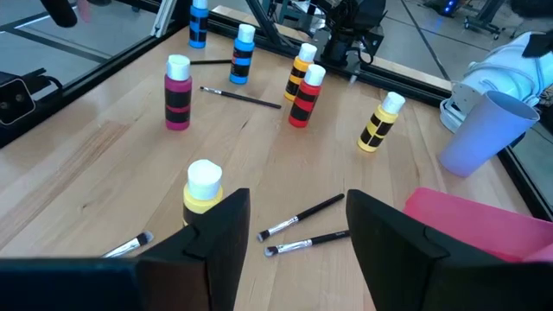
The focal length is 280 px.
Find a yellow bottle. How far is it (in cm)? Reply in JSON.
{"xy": [308, 50], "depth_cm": 46.1}
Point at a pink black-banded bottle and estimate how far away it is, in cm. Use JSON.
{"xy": [177, 77], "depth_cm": 34.1}
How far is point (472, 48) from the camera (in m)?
4.14
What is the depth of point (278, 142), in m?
0.43
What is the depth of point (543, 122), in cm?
288.6
